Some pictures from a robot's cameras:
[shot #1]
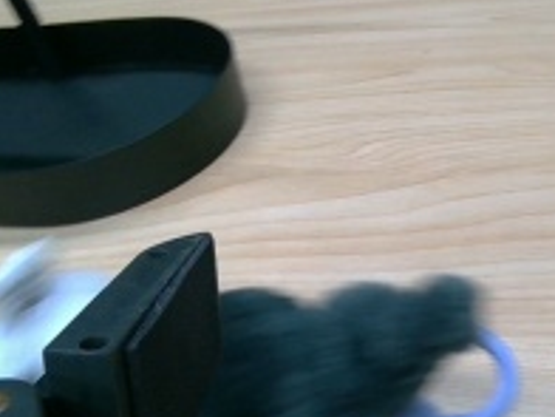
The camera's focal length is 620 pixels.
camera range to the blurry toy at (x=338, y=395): 113 millimeters
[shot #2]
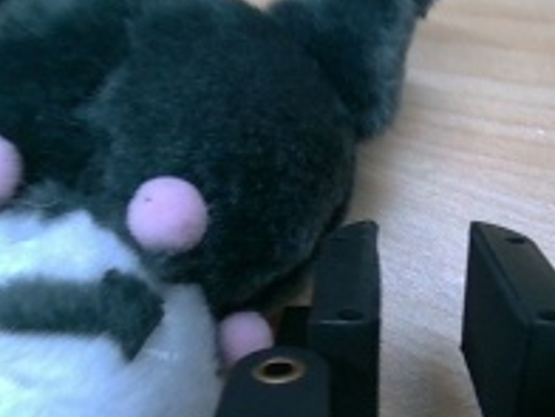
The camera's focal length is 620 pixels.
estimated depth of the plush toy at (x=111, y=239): 85 millimeters
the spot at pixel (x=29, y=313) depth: 76 millimeters
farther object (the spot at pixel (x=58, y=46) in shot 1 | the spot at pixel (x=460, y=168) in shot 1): The spot at pixel (x=58, y=46) in shot 1
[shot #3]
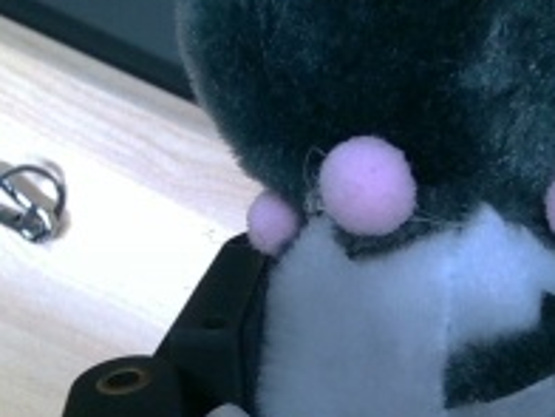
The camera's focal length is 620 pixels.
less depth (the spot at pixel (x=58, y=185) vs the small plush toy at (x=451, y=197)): The small plush toy at (x=451, y=197)
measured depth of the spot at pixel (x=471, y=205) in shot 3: 67 millimeters
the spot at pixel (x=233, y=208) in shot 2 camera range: 92 millimeters
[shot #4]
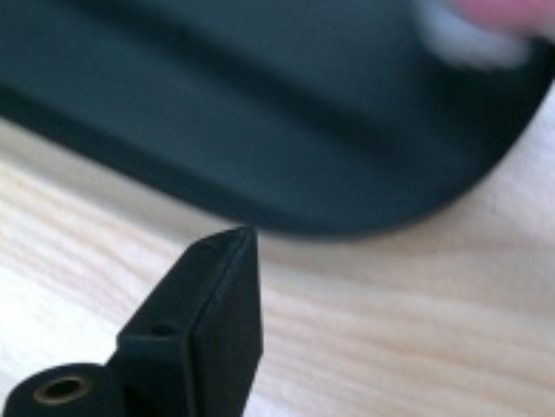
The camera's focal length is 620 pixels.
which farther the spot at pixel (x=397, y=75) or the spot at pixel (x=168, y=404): The spot at pixel (x=397, y=75)
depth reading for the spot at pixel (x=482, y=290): 192 millimeters
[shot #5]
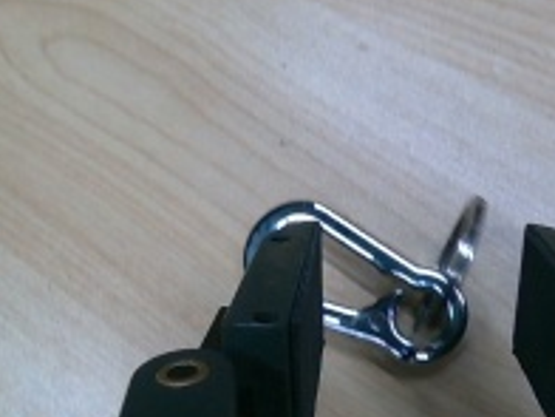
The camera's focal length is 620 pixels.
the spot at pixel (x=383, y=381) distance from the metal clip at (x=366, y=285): 20 millimeters
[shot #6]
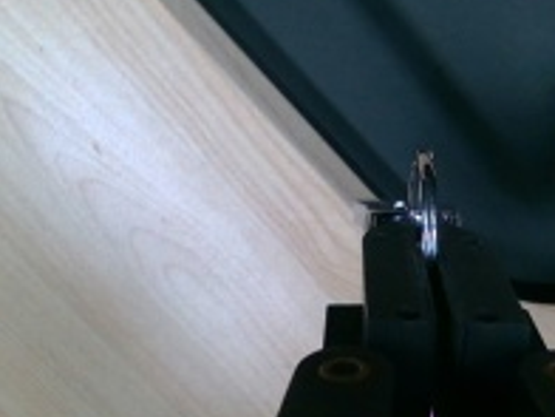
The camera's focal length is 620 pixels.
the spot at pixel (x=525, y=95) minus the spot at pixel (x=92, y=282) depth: -43 millimeters
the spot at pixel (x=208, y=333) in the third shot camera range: 73 millimeters
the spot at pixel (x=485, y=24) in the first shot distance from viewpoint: 361 millimeters
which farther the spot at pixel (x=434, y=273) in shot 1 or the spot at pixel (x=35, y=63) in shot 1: The spot at pixel (x=35, y=63) in shot 1
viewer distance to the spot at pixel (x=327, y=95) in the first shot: 333 millimeters
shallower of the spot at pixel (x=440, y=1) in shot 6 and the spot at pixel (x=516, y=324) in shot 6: The spot at pixel (x=516, y=324) in shot 6
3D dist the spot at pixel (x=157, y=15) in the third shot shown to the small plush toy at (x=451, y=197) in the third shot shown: 246 millimeters
